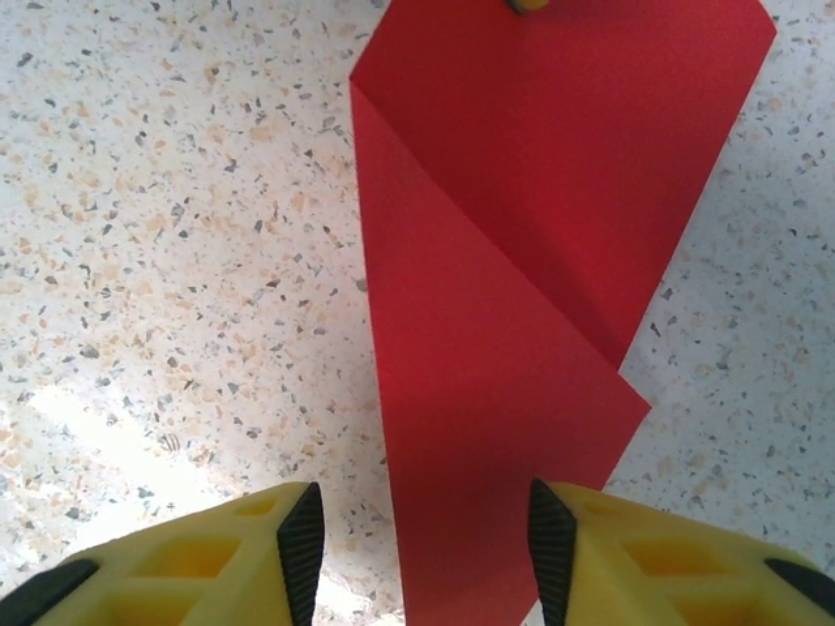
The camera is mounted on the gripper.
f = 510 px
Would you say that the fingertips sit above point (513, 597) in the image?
Yes.
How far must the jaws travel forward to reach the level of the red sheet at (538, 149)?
7.2 centimetres.
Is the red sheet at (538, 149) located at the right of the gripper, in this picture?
Yes.
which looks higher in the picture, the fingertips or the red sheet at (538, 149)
The red sheet at (538, 149).
